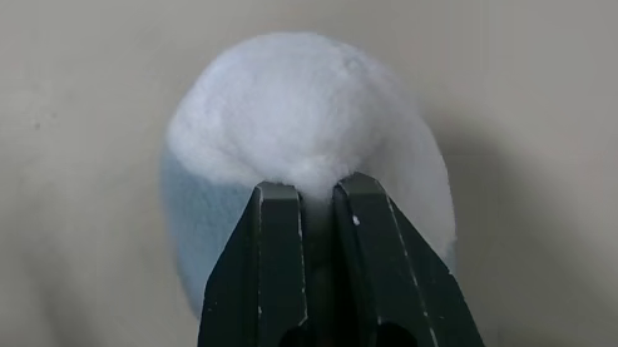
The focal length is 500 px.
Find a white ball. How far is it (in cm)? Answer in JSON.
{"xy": [302, 117], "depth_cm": 9.5}
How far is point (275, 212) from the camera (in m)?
0.079
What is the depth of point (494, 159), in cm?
17.9
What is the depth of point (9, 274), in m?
0.204
